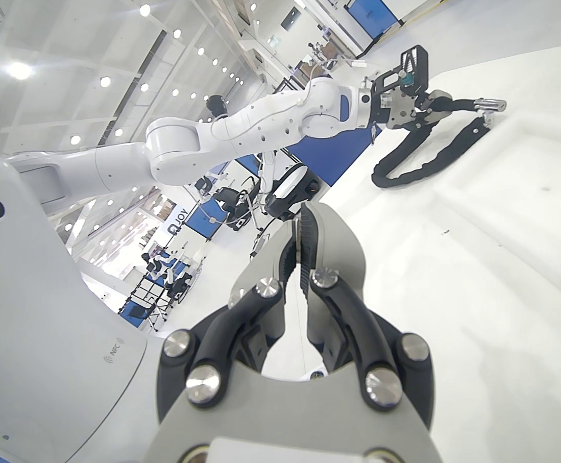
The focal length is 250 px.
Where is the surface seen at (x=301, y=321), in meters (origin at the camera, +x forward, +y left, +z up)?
(0.464, -0.044, -0.169)

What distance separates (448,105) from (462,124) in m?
0.062

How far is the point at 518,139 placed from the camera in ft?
0.994

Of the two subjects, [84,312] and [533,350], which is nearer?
[533,350]

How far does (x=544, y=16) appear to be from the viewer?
1.252 meters

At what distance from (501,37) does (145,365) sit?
2.655m

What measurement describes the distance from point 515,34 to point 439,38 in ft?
4.231

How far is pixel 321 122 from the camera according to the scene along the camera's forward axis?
453 millimetres

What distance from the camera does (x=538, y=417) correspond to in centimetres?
16.5

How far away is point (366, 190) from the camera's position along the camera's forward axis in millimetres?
586

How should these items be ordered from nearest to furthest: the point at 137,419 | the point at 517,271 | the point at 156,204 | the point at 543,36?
the point at 517,271
the point at 137,419
the point at 543,36
the point at 156,204

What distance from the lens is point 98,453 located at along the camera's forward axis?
0.866ft

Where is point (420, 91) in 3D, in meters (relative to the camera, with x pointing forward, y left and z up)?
(0.359, -0.219, 0.217)

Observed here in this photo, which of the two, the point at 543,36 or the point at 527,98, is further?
the point at 543,36

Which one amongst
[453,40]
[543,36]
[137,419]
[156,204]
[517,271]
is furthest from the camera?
[156,204]

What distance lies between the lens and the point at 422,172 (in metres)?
0.438

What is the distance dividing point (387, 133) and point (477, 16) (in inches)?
103.62

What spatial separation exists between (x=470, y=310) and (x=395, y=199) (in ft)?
0.874

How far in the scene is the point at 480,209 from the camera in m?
0.277

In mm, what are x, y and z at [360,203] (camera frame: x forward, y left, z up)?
(568, -193, 64)

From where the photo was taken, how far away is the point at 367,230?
0.484 metres

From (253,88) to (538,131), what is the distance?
272.30 inches

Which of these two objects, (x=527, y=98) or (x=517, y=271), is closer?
(x=517, y=271)
